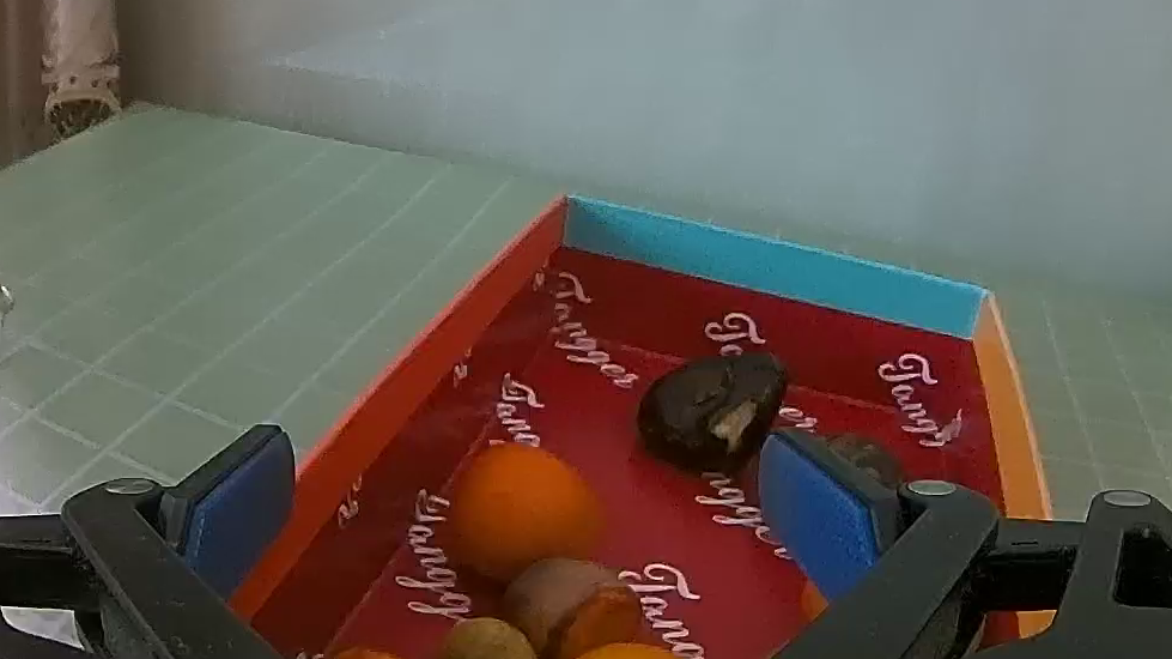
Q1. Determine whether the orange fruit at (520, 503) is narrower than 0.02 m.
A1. no

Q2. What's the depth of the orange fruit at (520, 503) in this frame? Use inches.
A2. 8.4 in

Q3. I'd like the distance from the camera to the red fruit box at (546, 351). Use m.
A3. 0.337 m

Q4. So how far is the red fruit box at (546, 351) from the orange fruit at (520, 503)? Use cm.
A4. 12.5 cm

